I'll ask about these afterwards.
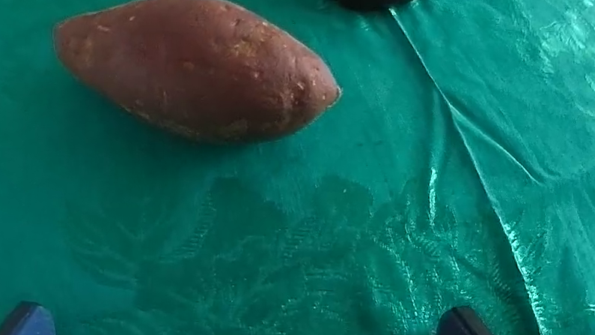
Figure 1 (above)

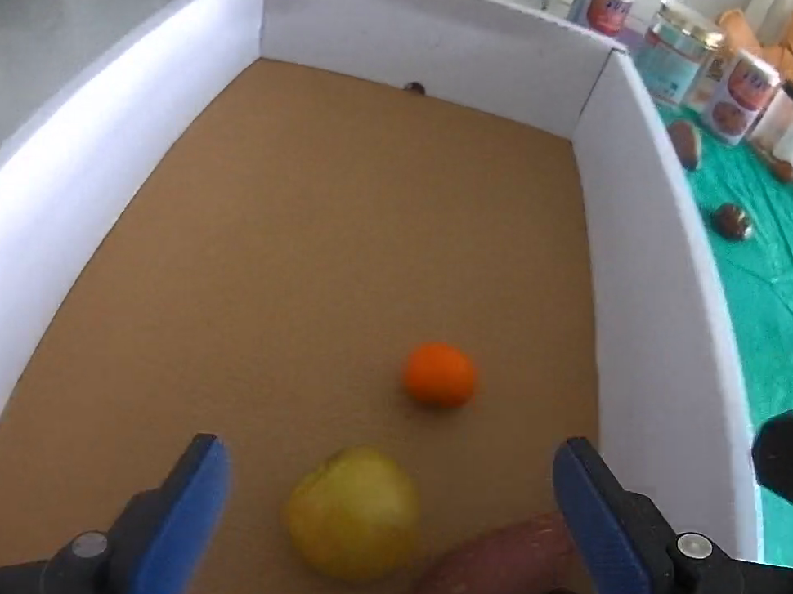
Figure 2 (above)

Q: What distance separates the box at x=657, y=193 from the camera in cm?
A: It's about 23.5 cm away.
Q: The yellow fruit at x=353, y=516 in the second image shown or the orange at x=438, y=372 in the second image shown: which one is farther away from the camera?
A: Probably the orange.
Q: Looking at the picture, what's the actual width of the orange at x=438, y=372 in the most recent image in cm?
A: The orange at x=438, y=372 in the most recent image: about 3.5 cm.
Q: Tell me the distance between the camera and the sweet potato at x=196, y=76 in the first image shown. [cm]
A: 11.6 cm from the camera.
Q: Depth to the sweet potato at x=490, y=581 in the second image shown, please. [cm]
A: It's about 16.2 cm away.
